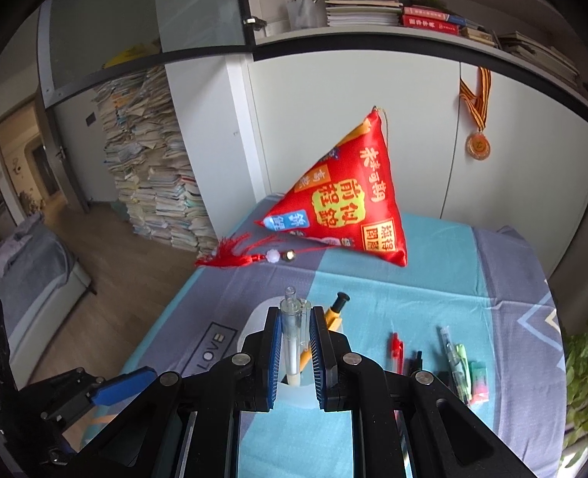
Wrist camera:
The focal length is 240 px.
Operator: How far is the point at 407,183 away from the point at 123,269? I need it in inches. Tell me briefly.
Robot: Best guess: 59.9 in.
Operator: Is the point at 272,58 nearer to the point the photo was taken from than the point at 398,346? Write 1 for yes and 0 for no.
Robot: 0
Operator: Could you check if the point at 433,207 is closer to the camera than 40 in? Write 1 for yes and 0 for no.
Robot: 1
Operator: Distance of the point at 342,136 from the lens? I need it in inches. Tell me briefly.
Robot: Close to 21.7 in.
Operator: Depth estimate for the point at 407,183, please. I need it in inches. Tell me briefly.
Robot: The camera is 22.0 in from the point at 407,183.
Operator: Given the point at 123,269 and the point at 221,266, return the one closer to the camera. Tell me briefly.
Robot: Closer: the point at 221,266
